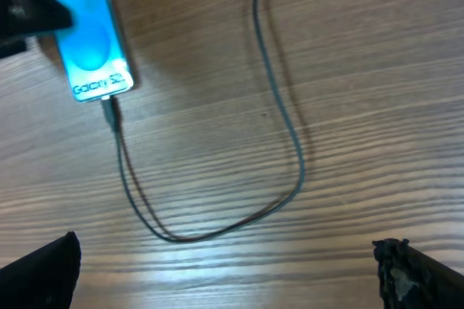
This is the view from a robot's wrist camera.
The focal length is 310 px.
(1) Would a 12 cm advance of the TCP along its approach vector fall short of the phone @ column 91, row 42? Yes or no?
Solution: Yes.
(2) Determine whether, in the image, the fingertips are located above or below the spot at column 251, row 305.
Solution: Above.
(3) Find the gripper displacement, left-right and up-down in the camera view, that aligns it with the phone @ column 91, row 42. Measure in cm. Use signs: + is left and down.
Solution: [+13.1, -3.3]
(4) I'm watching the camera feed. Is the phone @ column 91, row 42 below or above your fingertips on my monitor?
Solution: Above.
